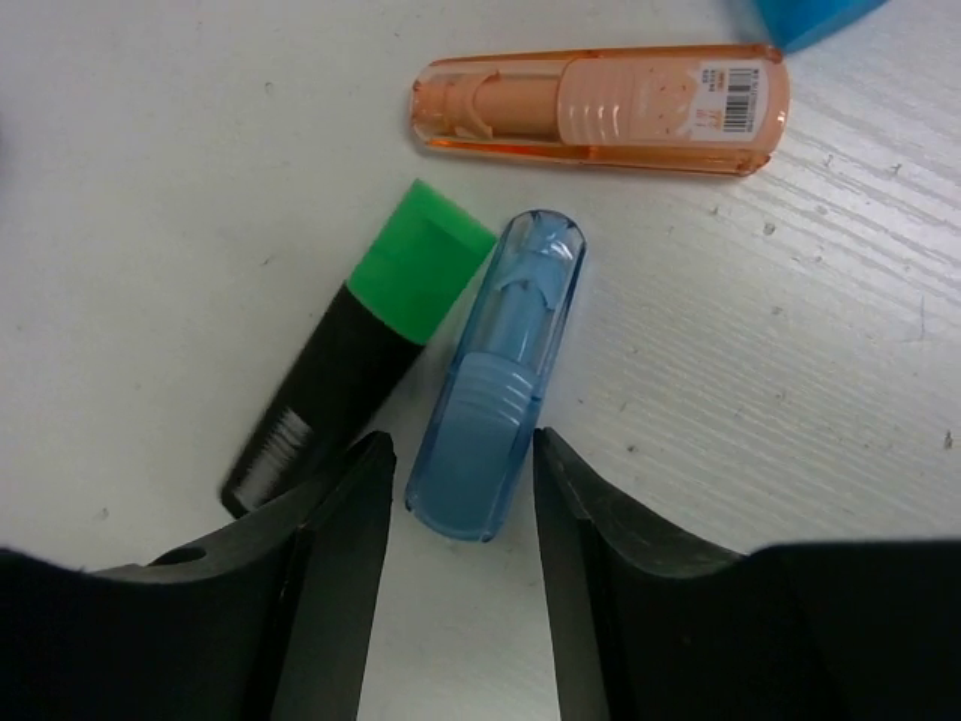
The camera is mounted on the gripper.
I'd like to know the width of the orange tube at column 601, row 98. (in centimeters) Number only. 2.5
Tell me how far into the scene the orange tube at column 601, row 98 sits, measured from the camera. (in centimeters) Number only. 13.1
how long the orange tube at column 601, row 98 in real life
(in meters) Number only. 0.085
